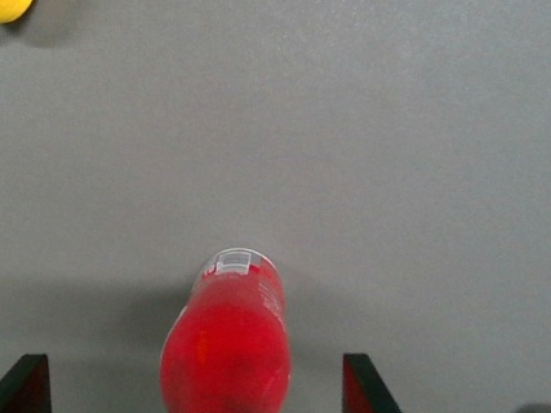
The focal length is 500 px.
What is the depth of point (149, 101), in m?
0.292
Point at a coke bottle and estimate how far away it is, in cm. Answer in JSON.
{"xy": [226, 380], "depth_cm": 15.2}
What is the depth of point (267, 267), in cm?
28.3
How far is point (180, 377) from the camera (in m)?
0.161
